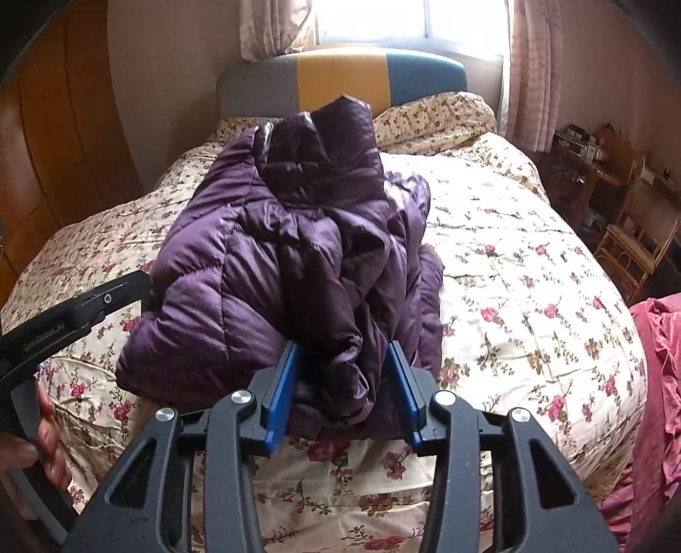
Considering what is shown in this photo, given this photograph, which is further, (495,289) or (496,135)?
(496,135)

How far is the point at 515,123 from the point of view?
3.215 feet

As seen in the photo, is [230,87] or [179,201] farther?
[230,87]

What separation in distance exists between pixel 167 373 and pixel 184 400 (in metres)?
0.022

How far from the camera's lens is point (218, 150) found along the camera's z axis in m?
0.867

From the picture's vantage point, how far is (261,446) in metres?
0.063

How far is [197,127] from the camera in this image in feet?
3.973

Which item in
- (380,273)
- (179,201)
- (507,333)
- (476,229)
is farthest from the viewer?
(179,201)

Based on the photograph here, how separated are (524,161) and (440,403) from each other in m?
0.994

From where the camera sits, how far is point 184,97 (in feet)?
3.461

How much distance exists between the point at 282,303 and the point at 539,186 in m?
0.914

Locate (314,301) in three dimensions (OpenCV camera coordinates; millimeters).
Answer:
(-12, 7, 140)

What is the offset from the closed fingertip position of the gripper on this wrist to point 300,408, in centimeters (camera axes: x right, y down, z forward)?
(-2.1, 2.8, 0.1)

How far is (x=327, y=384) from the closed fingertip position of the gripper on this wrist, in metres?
0.014

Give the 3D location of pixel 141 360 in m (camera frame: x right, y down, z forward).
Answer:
(-0.123, 0.046, 0.128)

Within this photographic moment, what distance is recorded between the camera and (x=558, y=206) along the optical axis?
1176 mm

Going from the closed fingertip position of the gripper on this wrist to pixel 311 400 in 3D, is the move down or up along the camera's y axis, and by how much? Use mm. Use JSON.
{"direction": "down", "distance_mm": 24}

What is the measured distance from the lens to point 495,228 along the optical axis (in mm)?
361

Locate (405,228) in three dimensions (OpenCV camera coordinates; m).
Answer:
(0.050, -0.043, 0.185)

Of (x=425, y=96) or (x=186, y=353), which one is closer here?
(x=186, y=353)

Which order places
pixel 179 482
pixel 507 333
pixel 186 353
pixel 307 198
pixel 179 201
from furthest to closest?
pixel 179 201 > pixel 507 333 > pixel 307 198 > pixel 186 353 > pixel 179 482

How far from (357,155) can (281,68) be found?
1.086 m

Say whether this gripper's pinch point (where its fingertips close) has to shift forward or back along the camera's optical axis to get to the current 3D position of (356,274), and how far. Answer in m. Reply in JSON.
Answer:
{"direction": "forward", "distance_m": 0.023}

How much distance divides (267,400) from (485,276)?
0.299 meters

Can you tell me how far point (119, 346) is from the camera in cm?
23.3

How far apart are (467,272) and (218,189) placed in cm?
28.6

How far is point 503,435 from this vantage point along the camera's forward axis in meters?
0.060
